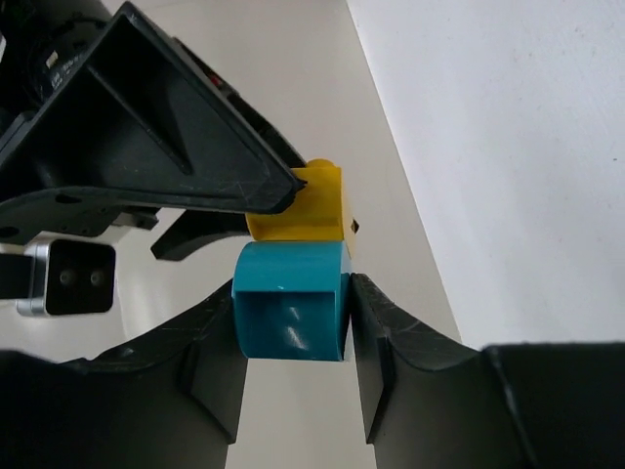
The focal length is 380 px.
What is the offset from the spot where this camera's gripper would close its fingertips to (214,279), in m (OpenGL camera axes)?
(-0.167, -0.052, -0.506)

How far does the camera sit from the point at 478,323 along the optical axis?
56.8 cm

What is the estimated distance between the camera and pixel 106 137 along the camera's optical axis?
12.9 cm

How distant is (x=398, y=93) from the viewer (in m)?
0.64

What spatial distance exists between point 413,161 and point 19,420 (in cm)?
66.6

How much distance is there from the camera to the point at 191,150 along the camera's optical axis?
11.8 centimetres

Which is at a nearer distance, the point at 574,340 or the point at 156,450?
the point at 156,450

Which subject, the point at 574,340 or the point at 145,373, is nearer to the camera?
the point at 145,373

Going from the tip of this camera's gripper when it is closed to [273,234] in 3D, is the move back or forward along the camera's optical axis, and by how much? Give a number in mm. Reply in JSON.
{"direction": "back", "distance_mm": 22}

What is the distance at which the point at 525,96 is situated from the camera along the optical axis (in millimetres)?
341

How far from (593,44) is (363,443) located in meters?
0.58

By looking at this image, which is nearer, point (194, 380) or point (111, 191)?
point (194, 380)

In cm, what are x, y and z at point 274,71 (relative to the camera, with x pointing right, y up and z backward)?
(-8.0, 33.1, -75.0)

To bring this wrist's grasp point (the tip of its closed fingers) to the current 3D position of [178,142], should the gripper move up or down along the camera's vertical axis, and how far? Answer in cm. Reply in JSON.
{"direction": "up", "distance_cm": 4.7}

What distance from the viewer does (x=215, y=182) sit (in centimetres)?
11.5

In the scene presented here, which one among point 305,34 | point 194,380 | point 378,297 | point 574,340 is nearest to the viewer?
point 194,380

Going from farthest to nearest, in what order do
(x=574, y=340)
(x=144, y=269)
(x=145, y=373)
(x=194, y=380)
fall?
(x=144, y=269), (x=574, y=340), (x=194, y=380), (x=145, y=373)

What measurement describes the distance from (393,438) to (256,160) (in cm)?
7.8

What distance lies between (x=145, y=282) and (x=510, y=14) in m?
0.62

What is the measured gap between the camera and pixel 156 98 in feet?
0.40

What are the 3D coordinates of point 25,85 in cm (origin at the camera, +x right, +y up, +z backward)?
(-14.0, 7.4, -18.2)

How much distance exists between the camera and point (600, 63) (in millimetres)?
261

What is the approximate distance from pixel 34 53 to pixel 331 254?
0.17 meters

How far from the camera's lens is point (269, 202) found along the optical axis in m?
0.11

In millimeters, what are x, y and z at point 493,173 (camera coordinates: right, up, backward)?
(199, 74, -424)

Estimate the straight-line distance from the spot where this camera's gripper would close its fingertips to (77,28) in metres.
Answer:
0.16

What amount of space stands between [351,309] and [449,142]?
433mm
